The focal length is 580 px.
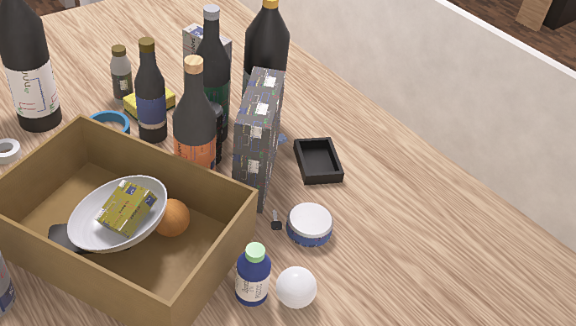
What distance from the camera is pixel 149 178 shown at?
1.017 metres

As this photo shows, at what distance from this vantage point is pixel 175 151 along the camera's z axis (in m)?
1.020

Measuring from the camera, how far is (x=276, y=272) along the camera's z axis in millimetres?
1001

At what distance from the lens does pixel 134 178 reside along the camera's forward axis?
1.030 metres

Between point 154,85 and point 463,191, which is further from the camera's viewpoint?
point 463,191

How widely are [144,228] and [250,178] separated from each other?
205 millimetres

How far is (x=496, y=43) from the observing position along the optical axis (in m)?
1.064

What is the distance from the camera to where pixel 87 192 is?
3.556 feet

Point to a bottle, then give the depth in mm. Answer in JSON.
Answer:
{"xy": [150, 95], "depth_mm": 1119}

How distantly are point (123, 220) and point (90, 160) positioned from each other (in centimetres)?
24.5

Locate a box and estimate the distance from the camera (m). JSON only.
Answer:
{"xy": [126, 208], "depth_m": 0.963}

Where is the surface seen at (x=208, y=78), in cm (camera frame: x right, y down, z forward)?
(-15.2, -16.2, 110.1)

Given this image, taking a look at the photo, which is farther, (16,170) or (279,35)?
(279,35)

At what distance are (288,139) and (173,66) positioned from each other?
374 millimetres

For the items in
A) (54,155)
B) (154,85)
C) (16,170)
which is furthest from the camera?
(154,85)

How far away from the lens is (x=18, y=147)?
113.0cm

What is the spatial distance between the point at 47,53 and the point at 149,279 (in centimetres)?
49.8

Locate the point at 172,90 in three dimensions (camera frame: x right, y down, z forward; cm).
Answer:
(-27.1, -17.0, 134.4)

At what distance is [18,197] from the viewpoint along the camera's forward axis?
0.990 meters
